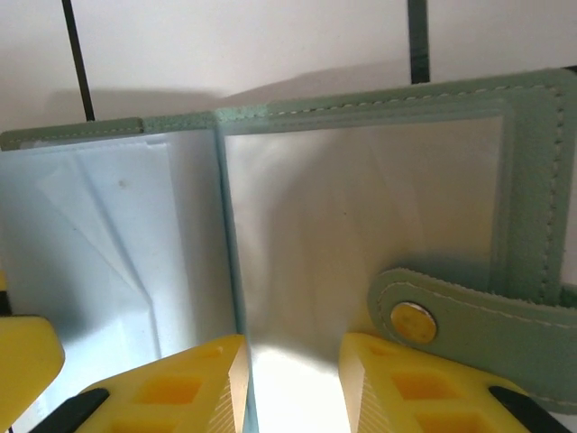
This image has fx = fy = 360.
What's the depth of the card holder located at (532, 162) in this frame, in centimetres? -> 6.5 cm.
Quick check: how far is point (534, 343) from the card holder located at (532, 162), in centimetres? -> 3.2 cm.
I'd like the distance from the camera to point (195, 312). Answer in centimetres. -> 9.5 cm.
